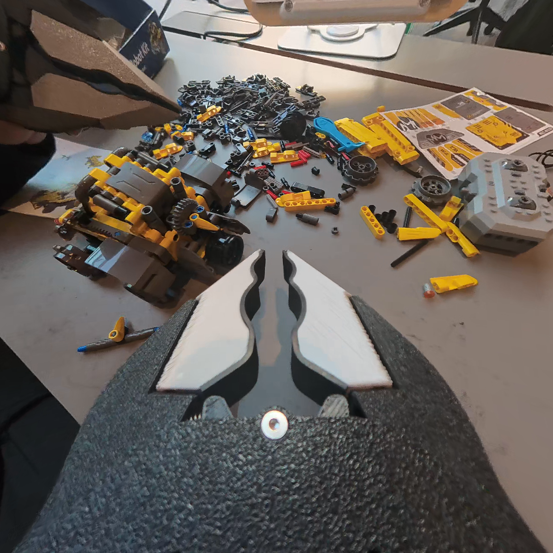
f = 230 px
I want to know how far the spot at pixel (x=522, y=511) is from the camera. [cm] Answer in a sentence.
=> The photo places the spot at pixel (x=522, y=511) at a depth of 14 centimeters.
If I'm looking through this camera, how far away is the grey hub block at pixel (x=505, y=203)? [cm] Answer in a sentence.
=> Along the camera's viewing axis, the grey hub block at pixel (x=505, y=203) is 20 centimeters out.
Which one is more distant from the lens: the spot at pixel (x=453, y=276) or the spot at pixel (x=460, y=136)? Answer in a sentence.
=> As for the spot at pixel (x=453, y=276) and the spot at pixel (x=460, y=136), the farther away is the spot at pixel (x=460, y=136).
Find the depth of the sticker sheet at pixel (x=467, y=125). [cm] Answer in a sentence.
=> The sticker sheet at pixel (x=467, y=125) sits 31 centimeters from the camera.
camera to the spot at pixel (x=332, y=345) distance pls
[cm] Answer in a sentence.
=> The distance between the lens and the spot at pixel (x=332, y=345) is 8 centimeters.
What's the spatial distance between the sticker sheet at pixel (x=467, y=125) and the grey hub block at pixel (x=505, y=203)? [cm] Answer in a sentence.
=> The distance from the sticker sheet at pixel (x=467, y=125) to the grey hub block at pixel (x=505, y=203) is 19 centimeters.
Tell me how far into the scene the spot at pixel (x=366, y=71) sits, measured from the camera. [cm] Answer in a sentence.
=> The range from the camera to the spot at pixel (x=366, y=71) is 40 centimeters.
